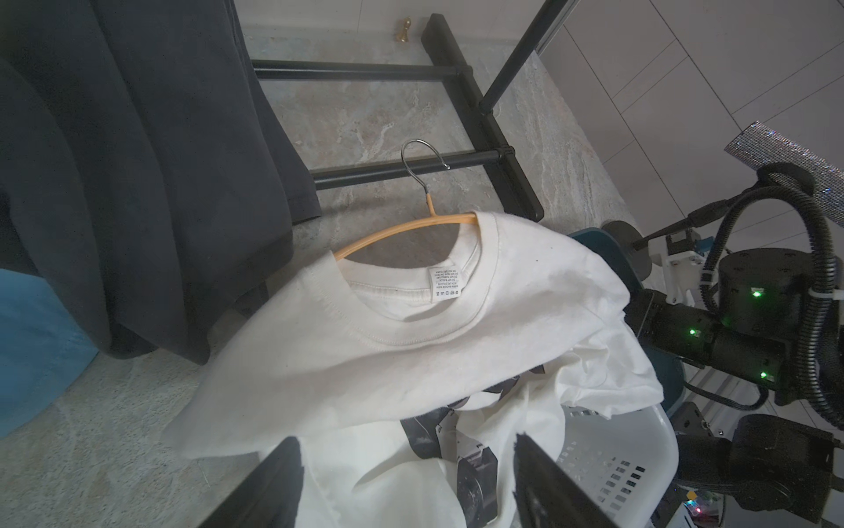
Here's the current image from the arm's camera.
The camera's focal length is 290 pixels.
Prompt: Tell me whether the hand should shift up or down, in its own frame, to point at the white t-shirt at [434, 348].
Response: You'd move down.

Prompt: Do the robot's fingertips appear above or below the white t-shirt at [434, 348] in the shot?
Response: In the shot, the robot's fingertips are below the white t-shirt at [434, 348].

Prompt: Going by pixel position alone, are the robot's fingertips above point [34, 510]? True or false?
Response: True.

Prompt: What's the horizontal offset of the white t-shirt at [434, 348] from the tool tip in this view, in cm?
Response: It's 1.8 cm right.

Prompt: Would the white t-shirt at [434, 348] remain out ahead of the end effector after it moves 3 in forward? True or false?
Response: true

